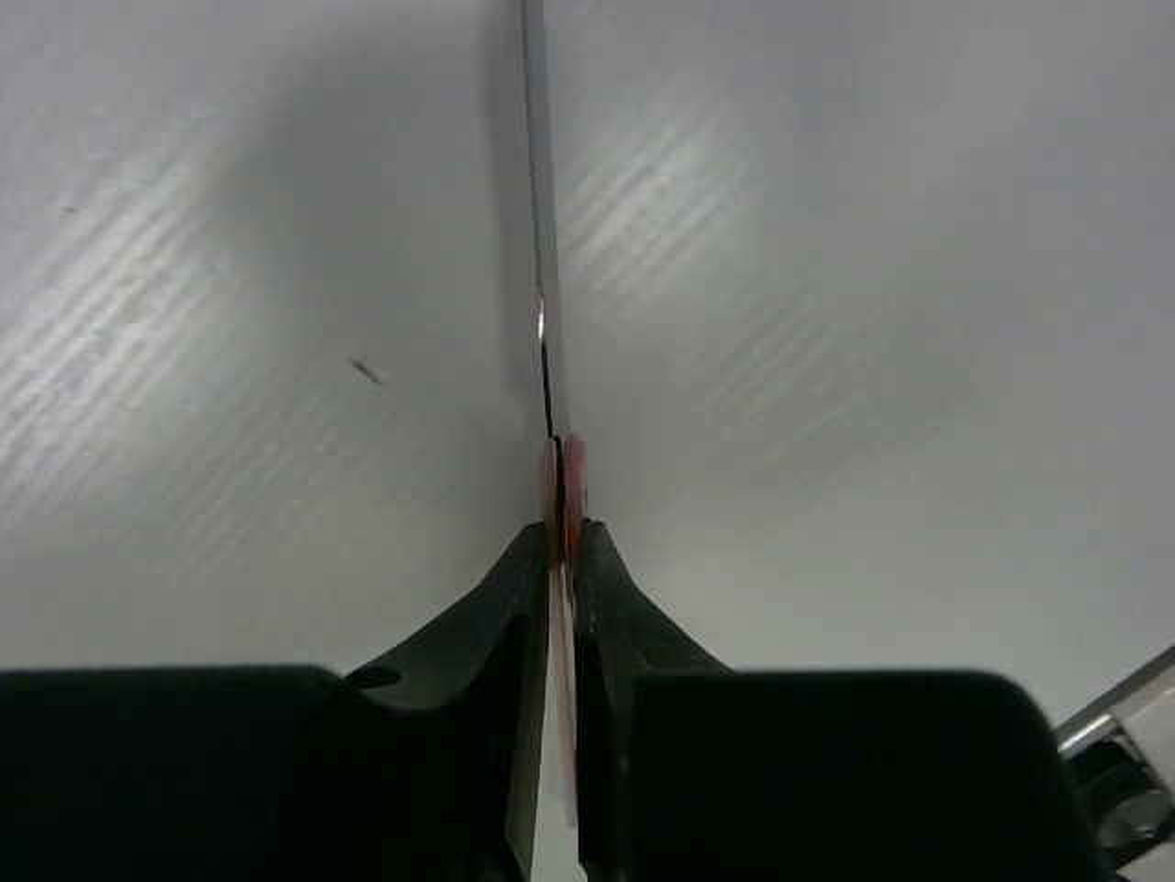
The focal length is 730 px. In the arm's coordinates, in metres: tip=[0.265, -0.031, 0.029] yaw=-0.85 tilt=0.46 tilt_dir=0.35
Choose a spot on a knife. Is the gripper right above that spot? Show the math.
Knife: pixel (546, 313)
Going straight down, the gripper lands at: (560, 521)
Error right in the picture ≈ -0.002 m
Error up in the picture ≈ 0.045 m
Picture right, in the arm's axes = (cos(yaw), sin(yaw)) = (cos(-0.85), sin(-0.85)) = (0.660, -0.751)
Picture up, in the arm's axes = (-sin(yaw), cos(yaw)) = (0.751, 0.660)
Move = error right × picture right + error up × picture up = -0.002 × (0.660, -0.751) + 0.045 × (0.751, 0.660) = (0.032, 0.031) m
Target = tip + move = (0.265, -0.031) + (0.032, 0.031) = (0.297, 0.000) m
Distance to move = √(0.032² + 0.031²) = 0.045 m
Lined up (within 0.02 m)? 0.045 ≥ 0.02, so no
